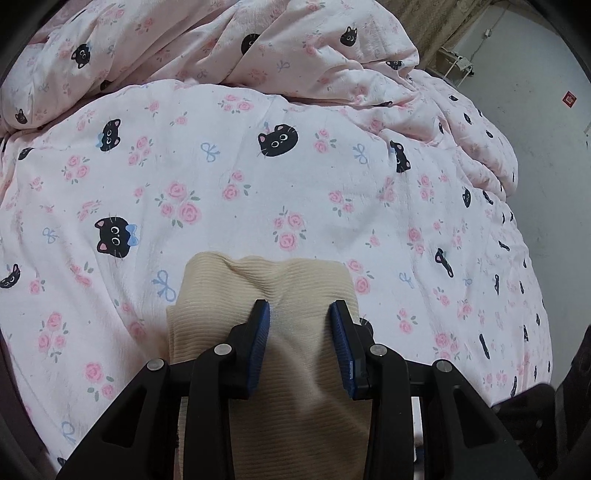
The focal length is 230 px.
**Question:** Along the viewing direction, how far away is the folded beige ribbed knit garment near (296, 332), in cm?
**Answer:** Approximately 11.2 centimetres.

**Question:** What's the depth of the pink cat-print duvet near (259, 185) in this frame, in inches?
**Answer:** Approximately 6.0 inches.

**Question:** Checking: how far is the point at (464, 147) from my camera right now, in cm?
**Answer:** Approximately 34.8 centimetres.

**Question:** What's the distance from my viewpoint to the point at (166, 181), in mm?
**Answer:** Approximately 136 millimetres.

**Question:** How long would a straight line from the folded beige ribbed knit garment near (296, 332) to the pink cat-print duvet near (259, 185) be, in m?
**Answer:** Approximately 0.099 metres.

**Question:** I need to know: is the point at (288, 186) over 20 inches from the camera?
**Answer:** No.

